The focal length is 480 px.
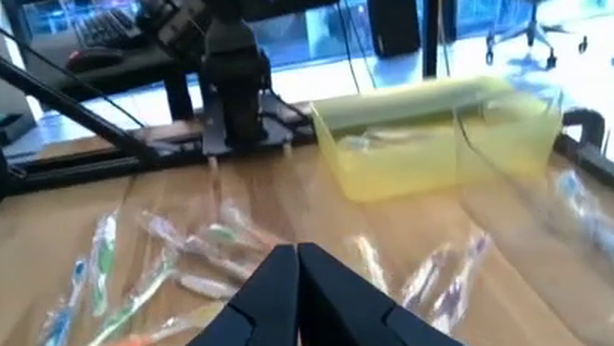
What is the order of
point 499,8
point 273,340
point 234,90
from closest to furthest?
point 273,340
point 234,90
point 499,8

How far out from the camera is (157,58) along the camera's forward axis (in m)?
1.00

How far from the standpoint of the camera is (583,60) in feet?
10.89

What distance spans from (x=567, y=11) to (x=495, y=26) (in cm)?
59.9

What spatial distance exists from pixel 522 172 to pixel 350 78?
2.92 m

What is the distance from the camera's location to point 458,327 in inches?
14.97

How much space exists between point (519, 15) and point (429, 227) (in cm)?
379.4

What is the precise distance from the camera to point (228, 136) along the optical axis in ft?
2.24

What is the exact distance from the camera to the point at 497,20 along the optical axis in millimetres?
3792

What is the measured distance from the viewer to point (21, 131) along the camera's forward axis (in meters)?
3.18

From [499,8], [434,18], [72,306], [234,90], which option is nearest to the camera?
[72,306]

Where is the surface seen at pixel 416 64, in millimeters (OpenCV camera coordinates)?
(757, -756, 3477)

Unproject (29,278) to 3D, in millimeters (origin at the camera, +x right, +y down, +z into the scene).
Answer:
(-291, 110, 477)

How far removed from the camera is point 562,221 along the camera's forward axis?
49.2 centimetres

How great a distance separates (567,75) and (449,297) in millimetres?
3169

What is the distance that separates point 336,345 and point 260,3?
31.6 centimetres

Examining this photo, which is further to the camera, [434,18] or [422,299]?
[434,18]

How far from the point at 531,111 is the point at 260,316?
22.27 inches

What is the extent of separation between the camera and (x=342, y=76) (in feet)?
11.26

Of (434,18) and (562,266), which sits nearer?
(562,266)

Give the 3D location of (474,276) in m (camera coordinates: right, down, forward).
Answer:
(0.143, 0.090, 0.432)

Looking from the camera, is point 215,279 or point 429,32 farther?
point 429,32

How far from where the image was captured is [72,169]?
665 millimetres
